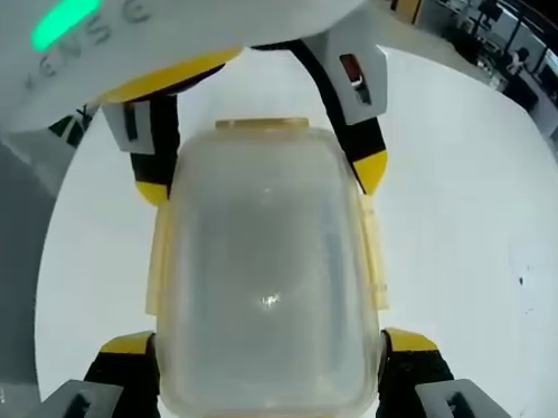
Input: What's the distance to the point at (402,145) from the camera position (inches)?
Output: 9.8 inches
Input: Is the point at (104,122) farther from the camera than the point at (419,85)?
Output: no
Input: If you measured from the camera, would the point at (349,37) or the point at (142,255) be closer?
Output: the point at (349,37)
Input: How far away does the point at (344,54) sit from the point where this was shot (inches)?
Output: 2.7 inches
